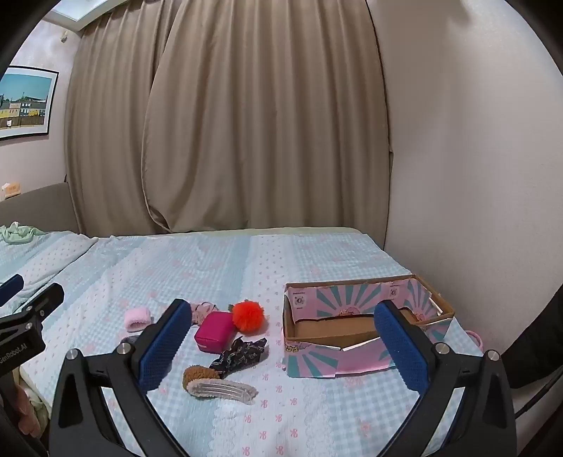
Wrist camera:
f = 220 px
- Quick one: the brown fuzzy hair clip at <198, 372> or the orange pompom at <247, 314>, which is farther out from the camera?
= orange pompom
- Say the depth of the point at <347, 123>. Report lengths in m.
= 1.018
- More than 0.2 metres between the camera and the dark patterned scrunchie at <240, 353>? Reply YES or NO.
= YES
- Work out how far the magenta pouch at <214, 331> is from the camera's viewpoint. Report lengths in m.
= 0.402
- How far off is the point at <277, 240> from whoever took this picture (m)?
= 0.950
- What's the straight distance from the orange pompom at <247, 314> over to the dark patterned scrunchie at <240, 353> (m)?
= 0.097
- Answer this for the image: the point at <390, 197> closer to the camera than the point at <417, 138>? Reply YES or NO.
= NO
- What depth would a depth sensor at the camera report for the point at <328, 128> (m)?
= 1.027
